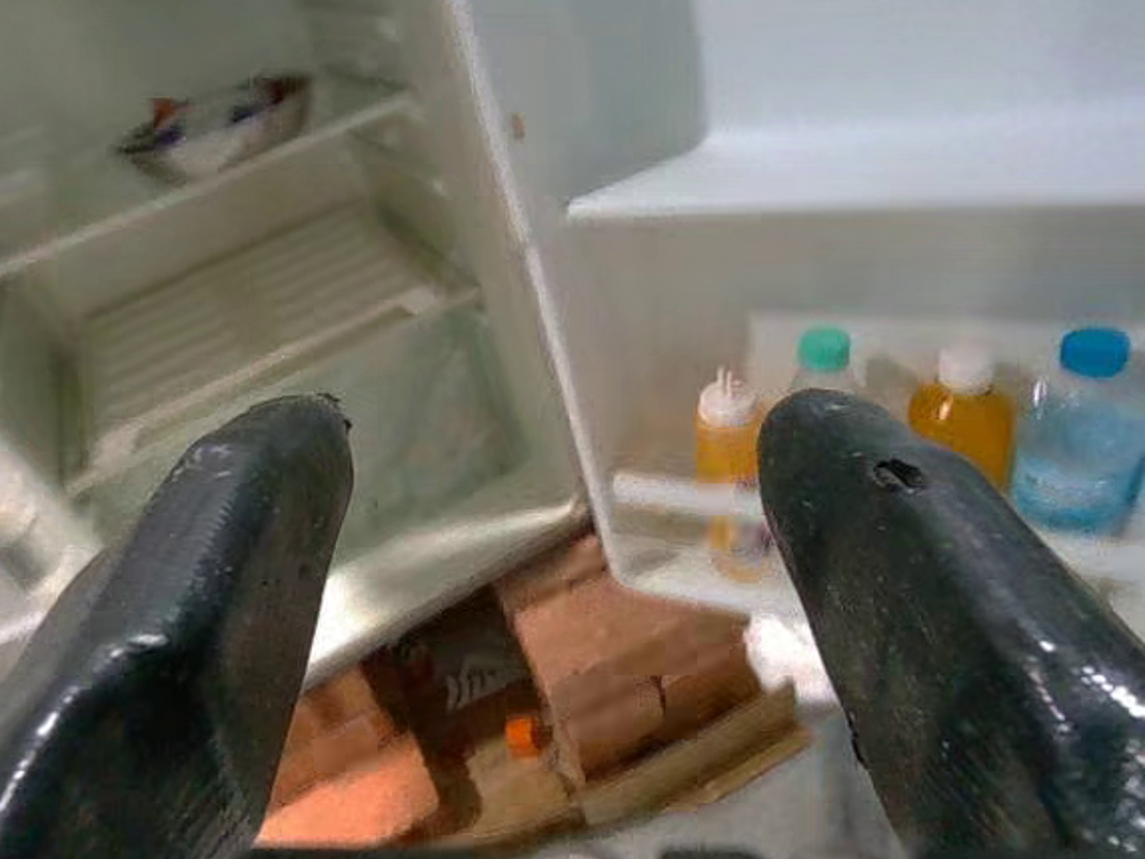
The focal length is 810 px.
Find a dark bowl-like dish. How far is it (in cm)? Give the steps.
Position in the image: (214, 126)
Edges: (118, 153), (309, 108)
Size in the image = √((309 - 118)² + (153 - 108)²) = 196 px
Actual size ≈ 13.7 cm
Distance = focal length · actual size / size in the image = 810 · 13.7 / 196 = 56.6 cm
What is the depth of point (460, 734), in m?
0.897
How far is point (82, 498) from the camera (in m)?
0.654
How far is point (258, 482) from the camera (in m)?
0.072
